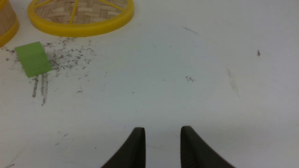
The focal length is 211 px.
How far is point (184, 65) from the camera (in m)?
0.343
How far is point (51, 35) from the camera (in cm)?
39.5
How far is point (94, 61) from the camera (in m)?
0.342
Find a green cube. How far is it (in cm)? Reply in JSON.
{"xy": [32, 58], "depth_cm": 29.7}
